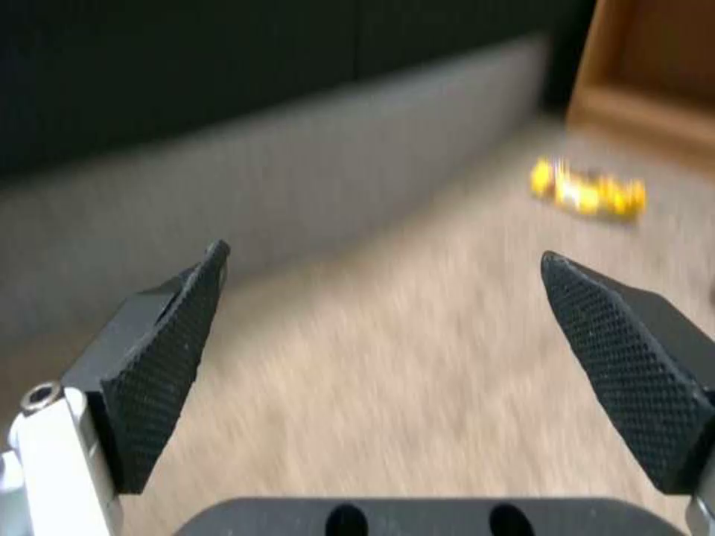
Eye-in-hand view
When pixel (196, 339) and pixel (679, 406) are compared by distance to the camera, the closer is pixel (679, 406).
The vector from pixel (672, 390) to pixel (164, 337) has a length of 0.111 metres.
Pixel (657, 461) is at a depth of 0.078 metres.
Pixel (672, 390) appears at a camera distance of 0.073 metres.
